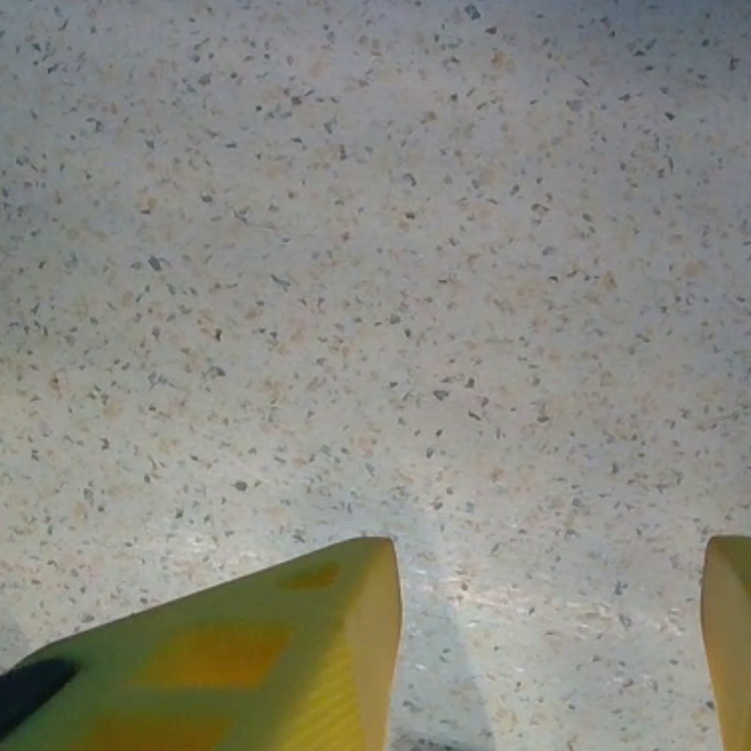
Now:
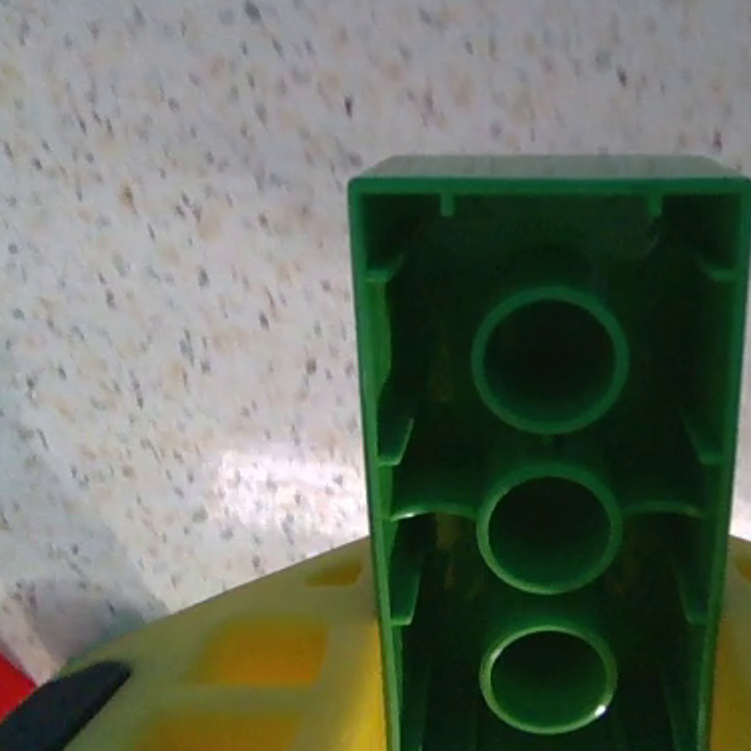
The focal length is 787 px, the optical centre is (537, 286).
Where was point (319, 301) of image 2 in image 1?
[188, 468]
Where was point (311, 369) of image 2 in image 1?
[179, 516]
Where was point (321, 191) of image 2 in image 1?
[195, 391]
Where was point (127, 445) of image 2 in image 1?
[37, 562]
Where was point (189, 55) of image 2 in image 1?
[107, 288]
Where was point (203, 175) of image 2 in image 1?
[111, 372]
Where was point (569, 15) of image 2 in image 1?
[374, 287]
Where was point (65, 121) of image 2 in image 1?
[13, 325]
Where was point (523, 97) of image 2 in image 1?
[340, 340]
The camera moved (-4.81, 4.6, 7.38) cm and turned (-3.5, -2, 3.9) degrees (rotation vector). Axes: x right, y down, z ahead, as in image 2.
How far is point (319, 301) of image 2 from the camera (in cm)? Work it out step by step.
Same point in image 1: (188, 468)
Lens distortion: small
Without the rotation = (188, 468) rotated by (3.5, 2, -3.9) degrees = (236, 437)
Shift in y = 437 - 301 = 136 px
Pixels from centre = 437 - 286 = 151 px
Depth = (focal length * move down - pixels from centre * move ahead) / shift = (787 * 4.6 - 151 * 7.38) / 136 = (3620.2 - 1114.38) / 136 = 2505.82 / 136 = 18.4 cm
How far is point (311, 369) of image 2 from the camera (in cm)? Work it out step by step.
Same point in image 1: (179, 516)
Lens distortion: small
Without the rotation = (179, 516) rotated by (3.5, 2, -3.9) degrees = (231, 484)
Shift in y = 484 - 369 = 115 px
Pixels from centre = 484 - 286 = 198 px
Depth = (focal length * move down - pixels from centre * move ahead) / shift = (787 * 4.6 - 198 * 7.38) / 115 = (3620.2 - 1461.24) / 115 = 2158.96 / 115 = 18.8 cm
